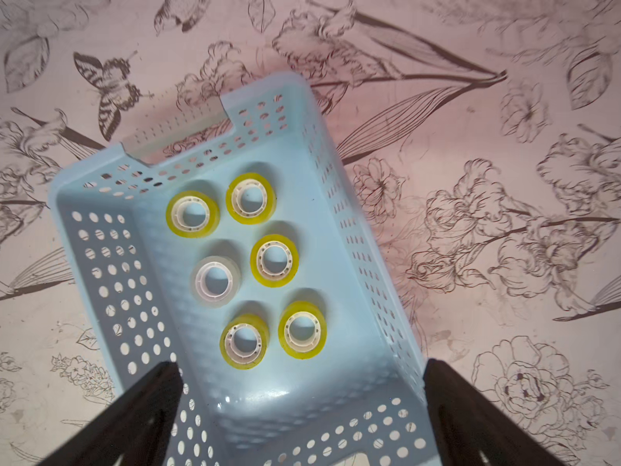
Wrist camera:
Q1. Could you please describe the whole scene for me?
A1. A light blue plastic basket with perforated sides sits on a pale surface printed with flowers and a butterfly. Inside it are several rolls of tape, most of them yellowish and one whiter. Two dark gripper fingers reach in from the bottom of the view.

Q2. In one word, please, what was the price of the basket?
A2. Unknown; the photo can't show what it cost.

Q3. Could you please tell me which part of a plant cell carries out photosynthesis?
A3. The chloroplast.

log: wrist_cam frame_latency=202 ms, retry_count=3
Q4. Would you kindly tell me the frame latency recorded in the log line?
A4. The recorded frame latency is 202 ms.

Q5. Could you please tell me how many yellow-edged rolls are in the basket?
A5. There are five yellow-edged rolls in the basket.

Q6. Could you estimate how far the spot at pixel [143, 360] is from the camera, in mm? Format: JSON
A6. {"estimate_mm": 209}

